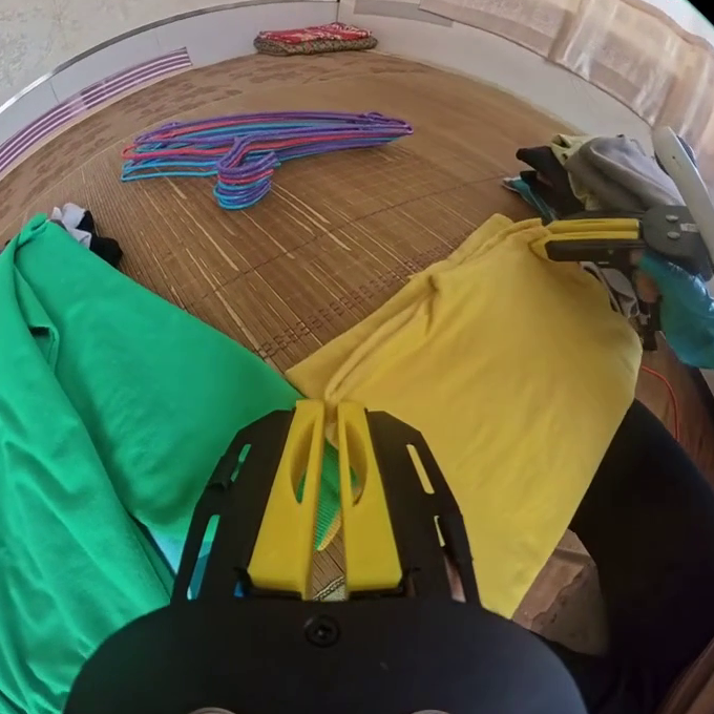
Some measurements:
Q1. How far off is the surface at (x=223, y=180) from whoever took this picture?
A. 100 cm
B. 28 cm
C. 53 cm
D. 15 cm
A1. B

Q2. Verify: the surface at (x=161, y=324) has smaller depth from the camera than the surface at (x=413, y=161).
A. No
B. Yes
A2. B

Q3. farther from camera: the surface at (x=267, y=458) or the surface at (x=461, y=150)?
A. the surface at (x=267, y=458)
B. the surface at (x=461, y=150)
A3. B

